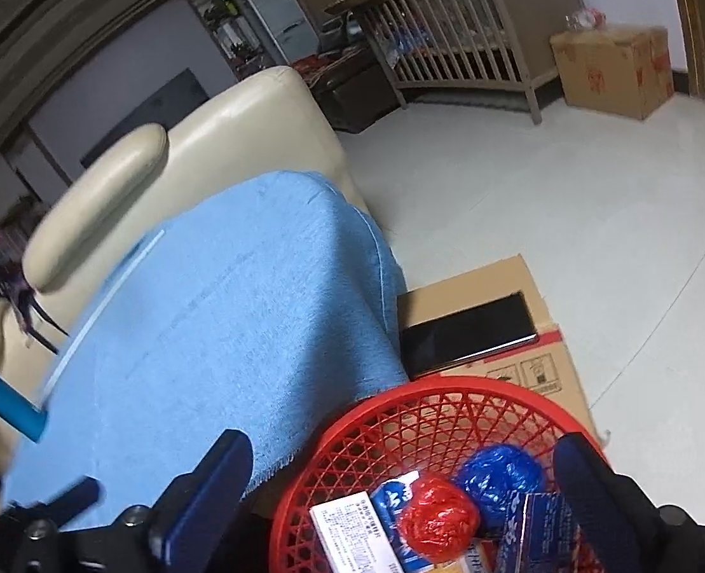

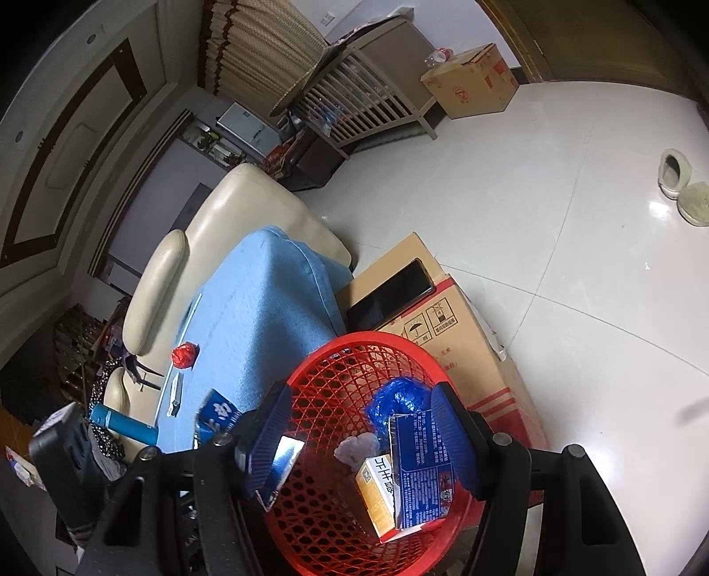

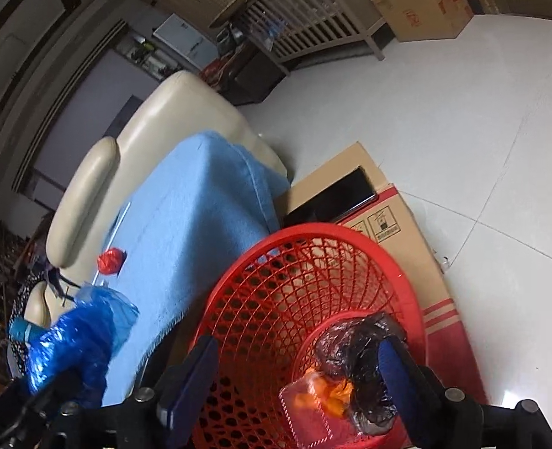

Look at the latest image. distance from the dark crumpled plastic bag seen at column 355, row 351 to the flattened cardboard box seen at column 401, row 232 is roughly 169 mm
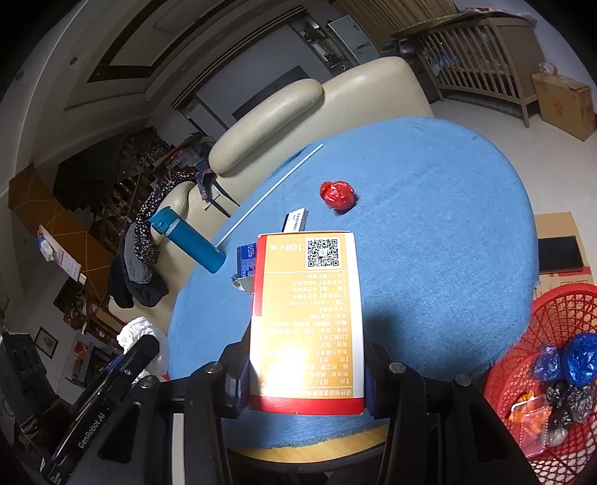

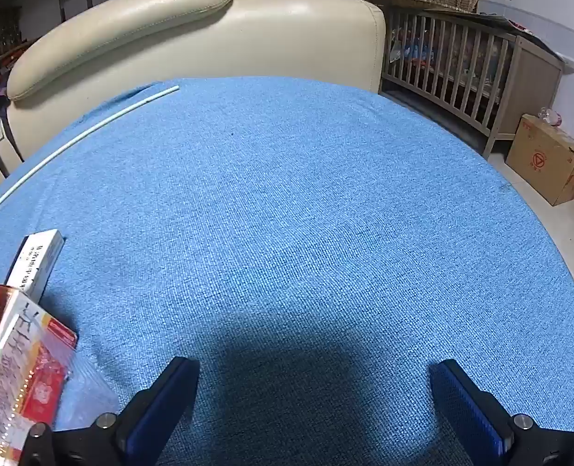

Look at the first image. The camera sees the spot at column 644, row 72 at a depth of 1148 mm.
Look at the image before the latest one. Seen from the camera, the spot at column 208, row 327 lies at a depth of 431 mm.
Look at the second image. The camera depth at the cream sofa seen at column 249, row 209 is 877 mm.
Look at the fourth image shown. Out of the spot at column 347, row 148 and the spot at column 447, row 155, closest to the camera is the spot at column 447, row 155.
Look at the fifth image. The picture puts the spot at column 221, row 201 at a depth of 192 mm.
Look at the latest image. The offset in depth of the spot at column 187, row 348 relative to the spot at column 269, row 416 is 23 mm.
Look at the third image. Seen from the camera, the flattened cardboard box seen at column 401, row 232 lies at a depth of 328 mm.
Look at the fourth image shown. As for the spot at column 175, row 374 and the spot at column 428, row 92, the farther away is the spot at column 428, row 92.
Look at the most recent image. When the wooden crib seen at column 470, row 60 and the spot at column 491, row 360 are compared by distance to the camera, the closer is the spot at column 491, row 360.
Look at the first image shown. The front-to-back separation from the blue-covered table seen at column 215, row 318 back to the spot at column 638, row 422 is 186 mm.
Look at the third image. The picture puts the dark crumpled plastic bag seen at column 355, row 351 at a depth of 228 mm.
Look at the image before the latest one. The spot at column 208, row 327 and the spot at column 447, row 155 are 556 mm apart.
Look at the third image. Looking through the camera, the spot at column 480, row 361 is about 454 mm away.
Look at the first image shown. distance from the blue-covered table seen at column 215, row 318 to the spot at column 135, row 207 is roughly 629 mm
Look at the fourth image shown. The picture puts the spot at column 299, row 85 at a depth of 629 mm.
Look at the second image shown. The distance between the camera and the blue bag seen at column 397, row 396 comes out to 239 mm.
